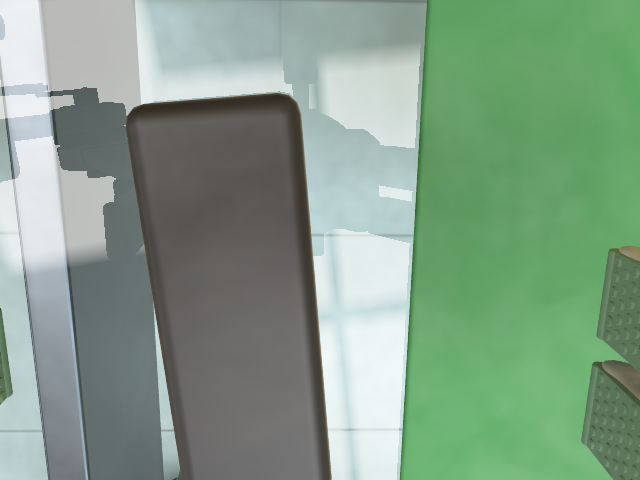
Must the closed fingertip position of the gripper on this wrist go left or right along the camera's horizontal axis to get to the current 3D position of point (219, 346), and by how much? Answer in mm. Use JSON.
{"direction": "left", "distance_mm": 32}

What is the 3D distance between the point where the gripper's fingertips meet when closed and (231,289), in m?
0.054

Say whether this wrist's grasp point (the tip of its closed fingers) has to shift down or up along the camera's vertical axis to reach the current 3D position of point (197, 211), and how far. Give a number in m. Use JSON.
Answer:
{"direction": "up", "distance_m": 0.041}

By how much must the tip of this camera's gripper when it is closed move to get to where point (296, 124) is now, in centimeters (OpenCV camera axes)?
(-0.4, -7.0, 3.3)

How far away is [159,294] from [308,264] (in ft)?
0.177

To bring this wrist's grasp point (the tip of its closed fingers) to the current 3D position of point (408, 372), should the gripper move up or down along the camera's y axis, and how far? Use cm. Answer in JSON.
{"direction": "down", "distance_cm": 2.1}

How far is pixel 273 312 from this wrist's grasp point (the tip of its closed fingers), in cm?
5.0

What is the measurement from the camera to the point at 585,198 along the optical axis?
0.731 ft

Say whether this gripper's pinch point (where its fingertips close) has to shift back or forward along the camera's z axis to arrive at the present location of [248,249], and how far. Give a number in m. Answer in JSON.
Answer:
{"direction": "forward", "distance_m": 0.041}

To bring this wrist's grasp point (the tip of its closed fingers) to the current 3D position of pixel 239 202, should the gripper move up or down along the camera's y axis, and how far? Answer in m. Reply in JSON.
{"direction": "up", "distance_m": 0.044}

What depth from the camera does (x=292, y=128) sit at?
20.5 cm

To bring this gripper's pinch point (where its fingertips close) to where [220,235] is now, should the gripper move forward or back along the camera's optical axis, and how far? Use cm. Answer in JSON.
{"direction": "forward", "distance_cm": 4.0}

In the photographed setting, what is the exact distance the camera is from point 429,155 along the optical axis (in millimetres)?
217

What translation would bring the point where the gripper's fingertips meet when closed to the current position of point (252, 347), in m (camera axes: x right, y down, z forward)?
(-0.021, 0.008, 0.051)

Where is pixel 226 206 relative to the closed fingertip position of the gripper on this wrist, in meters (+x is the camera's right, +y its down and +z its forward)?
(-0.028, -0.042, 0.037)

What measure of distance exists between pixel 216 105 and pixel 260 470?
0.139 metres

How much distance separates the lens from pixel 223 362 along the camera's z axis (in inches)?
8.89

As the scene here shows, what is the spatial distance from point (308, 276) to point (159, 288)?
5.3 centimetres

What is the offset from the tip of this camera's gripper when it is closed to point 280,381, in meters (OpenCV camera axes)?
(-0.011, 0.022, 0.055)

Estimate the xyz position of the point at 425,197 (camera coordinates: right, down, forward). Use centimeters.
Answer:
(3.8, -1.5, 22.1)
